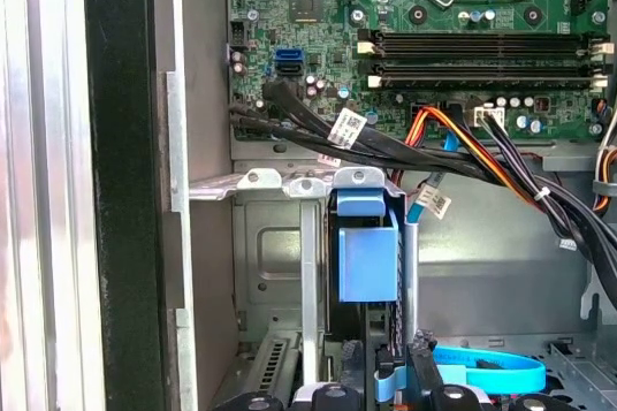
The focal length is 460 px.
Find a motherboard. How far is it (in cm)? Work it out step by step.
Position in the image: (390, 7)
Edge pixels: (230, 20), (607, 20)
Size in the image = 607 - 230 = 377 px
Physical size ≈ 24.2 cm
Distance = focal length · physical size / size in the image = 460 · 24.2 / 377 = 29.5 cm
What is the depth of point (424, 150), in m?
0.242
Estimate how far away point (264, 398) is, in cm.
10.6
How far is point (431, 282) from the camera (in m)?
0.322
